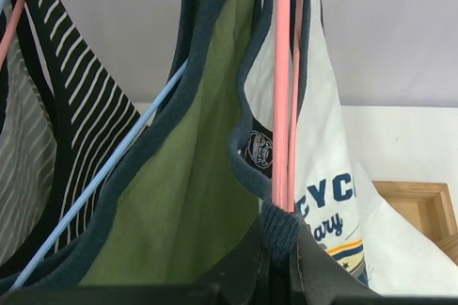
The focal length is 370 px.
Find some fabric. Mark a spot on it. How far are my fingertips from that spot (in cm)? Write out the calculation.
Where the fingertips would meet: pixel (279, 222), depth ≈ 14.9 cm
Fabric: pixel (12, 168), depth ≈ 24.8 cm
Forward = object depth - fingertip depth = 24.8 - 14.9 = 9.9 cm
Right of the fingertips ≈ -18.2 cm
Down from the fingertips ≈ -2.3 cm
Straight-line distance = √(forward² + right² + down²) = √(9.9² + (-18.2)² + (-2.3)²) = 20.8 cm
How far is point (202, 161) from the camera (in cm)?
27.9
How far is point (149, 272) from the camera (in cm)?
24.2
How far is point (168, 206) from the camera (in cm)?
24.4
